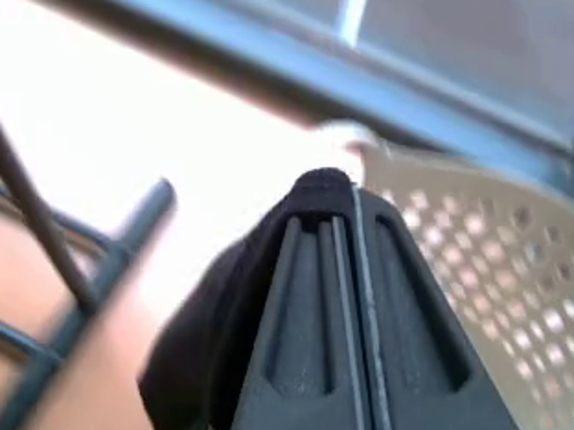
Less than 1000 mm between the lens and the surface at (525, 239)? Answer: Yes.
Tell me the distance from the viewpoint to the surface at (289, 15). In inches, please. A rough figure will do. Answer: 35
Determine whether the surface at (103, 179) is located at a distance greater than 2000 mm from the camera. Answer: No.
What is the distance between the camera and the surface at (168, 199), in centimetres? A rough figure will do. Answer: 79
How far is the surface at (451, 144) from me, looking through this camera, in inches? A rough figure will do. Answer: 33
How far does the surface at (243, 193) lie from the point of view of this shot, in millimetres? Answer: 814
